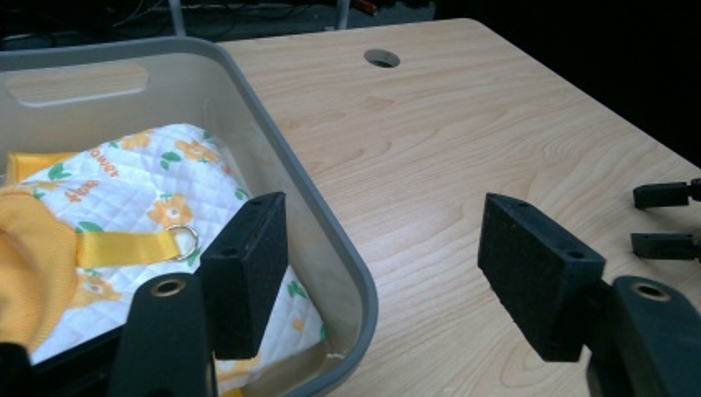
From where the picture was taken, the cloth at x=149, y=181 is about 24.6cm away.
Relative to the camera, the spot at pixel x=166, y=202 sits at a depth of 24.1cm.
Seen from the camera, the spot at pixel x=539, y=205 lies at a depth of 33.9cm.
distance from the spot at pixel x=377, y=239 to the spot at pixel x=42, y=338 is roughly 20.6cm
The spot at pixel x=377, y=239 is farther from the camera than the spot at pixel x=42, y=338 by 12.6cm.
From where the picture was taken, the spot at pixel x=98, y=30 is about 149.6cm away.
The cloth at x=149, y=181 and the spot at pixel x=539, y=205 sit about 33.1cm from each other.
